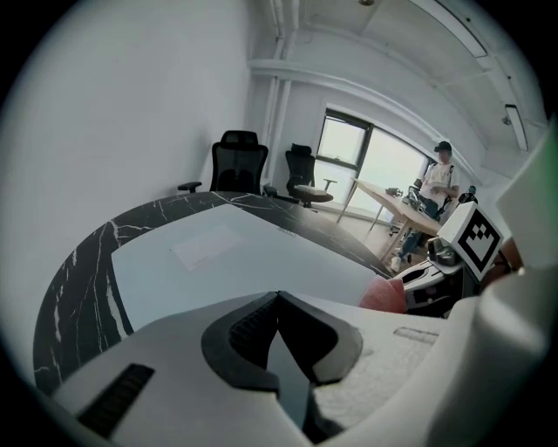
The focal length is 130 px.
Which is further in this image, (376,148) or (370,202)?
(370,202)

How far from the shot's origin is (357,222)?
2.220m

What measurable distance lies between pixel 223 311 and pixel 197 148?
1.244m

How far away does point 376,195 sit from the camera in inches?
45.94

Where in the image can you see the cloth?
(384, 297)

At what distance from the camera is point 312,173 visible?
1955 mm

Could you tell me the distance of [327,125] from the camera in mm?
1918

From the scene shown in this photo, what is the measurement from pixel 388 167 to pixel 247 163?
2782mm

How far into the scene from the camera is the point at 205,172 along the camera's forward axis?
109.5 centimetres

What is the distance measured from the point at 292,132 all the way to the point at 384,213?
97.80 inches

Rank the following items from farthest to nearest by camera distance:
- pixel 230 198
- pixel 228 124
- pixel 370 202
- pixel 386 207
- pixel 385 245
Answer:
1. pixel 370 202
2. pixel 385 245
3. pixel 228 124
4. pixel 386 207
5. pixel 230 198

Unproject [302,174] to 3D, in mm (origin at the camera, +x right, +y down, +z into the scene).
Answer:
(382, -787, 1904)

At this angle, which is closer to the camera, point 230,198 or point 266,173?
point 230,198

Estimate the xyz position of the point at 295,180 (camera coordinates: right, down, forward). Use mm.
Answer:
(240, -636, 1766)

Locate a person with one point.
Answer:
(440, 179)

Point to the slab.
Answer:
(219,262)

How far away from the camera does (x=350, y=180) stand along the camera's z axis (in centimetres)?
235.0

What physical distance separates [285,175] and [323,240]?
2021 millimetres

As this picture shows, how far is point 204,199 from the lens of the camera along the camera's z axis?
0.426 meters

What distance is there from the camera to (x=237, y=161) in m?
1.115
